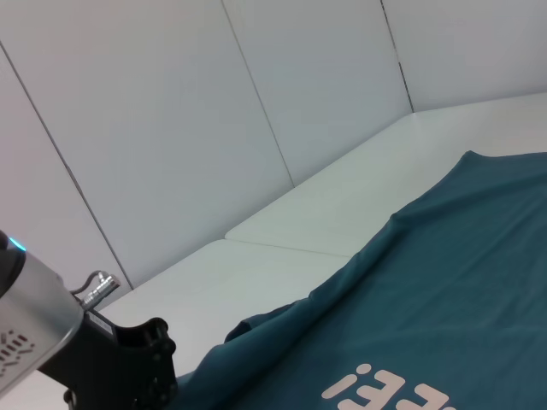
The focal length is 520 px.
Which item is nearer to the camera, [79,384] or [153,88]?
[79,384]

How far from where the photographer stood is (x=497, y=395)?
375 millimetres

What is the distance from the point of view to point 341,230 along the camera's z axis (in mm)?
767

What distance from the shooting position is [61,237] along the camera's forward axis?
0.84m

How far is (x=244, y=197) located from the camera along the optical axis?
1.01m

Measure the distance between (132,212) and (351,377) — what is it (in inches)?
22.13

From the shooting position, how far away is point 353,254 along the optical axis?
68.1cm

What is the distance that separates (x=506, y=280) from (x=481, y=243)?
8.5cm

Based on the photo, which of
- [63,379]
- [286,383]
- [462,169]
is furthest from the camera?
[462,169]

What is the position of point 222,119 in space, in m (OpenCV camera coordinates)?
(-0.104, -0.165, 0.971)

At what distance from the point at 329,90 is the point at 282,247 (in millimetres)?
450

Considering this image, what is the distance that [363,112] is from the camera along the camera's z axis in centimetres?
116.5

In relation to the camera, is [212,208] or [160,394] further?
[212,208]

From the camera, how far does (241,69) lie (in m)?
0.98

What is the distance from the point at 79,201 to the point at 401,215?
511 mm

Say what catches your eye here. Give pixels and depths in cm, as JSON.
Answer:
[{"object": "shirt", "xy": [461, 289], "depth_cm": 51.1}]

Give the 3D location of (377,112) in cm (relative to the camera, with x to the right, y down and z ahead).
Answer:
(22.7, -21.7, 118.9)

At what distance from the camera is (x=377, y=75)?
1174 mm
